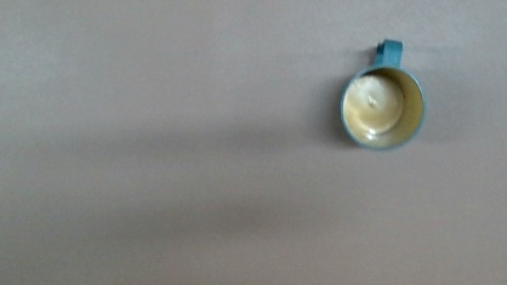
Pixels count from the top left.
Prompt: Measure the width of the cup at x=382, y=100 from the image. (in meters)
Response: Probably around 0.09m.

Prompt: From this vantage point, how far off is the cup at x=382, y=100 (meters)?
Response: That's 0.54m.

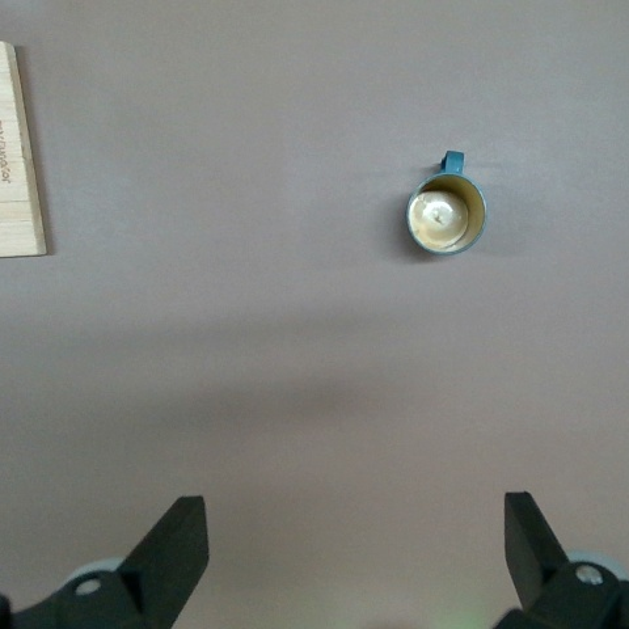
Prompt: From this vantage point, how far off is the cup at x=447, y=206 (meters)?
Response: That's 0.60m.

